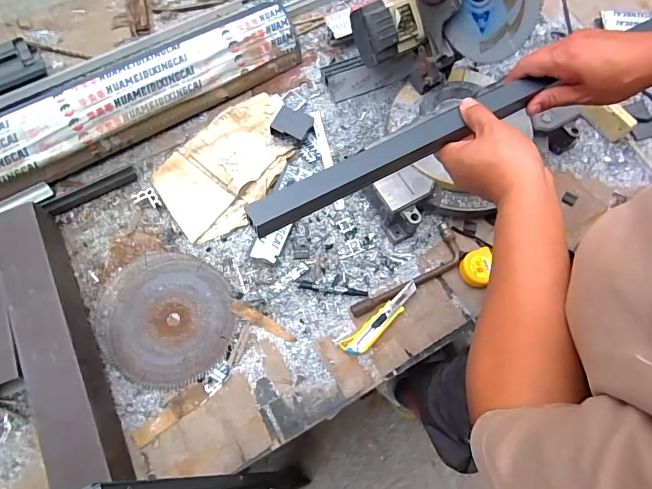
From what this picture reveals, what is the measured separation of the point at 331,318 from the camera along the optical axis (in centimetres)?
74.3

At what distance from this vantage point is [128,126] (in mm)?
810

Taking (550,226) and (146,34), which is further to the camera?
(146,34)

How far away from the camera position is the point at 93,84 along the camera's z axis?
2.551ft

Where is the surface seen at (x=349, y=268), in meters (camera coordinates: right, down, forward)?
(0.046, 0.048, 0.776)

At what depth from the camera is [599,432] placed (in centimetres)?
19.8

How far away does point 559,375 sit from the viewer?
300 mm

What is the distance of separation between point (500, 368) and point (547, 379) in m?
0.034

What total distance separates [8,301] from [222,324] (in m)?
0.359

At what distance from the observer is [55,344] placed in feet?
2.114

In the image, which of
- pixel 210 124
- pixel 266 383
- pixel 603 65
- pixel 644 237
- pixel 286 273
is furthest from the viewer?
pixel 210 124

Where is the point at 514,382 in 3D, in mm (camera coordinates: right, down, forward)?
(147, 108, 309)

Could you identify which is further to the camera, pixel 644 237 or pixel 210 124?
pixel 210 124

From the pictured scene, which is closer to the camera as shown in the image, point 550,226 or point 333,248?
point 550,226

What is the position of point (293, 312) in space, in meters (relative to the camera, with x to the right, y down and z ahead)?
(-0.062, 0.129, 0.751)

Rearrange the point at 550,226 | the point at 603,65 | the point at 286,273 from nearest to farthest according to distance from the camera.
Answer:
the point at 550,226 → the point at 603,65 → the point at 286,273

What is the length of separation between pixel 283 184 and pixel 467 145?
45.1 centimetres

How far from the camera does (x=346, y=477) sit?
4.091 feet

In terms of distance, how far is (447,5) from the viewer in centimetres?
66.9

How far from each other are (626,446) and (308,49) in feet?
3.182

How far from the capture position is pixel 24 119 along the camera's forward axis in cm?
74.5

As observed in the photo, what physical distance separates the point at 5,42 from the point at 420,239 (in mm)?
1039

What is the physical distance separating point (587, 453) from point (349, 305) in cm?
56.3
